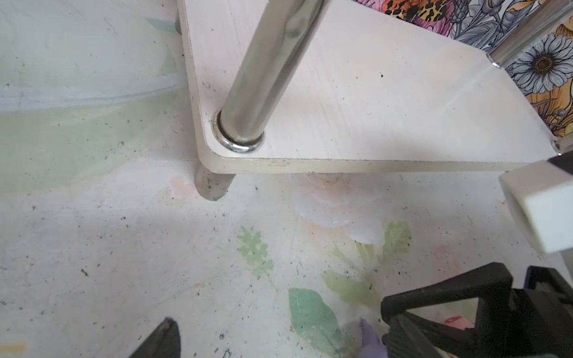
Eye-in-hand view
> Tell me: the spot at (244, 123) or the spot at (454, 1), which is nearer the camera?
spot at (244, 123)
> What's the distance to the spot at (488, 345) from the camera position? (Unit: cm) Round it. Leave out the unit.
19
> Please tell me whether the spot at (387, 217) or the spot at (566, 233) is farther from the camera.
spot at (387, 217)
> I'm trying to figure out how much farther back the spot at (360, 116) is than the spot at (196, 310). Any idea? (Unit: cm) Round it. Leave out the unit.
5
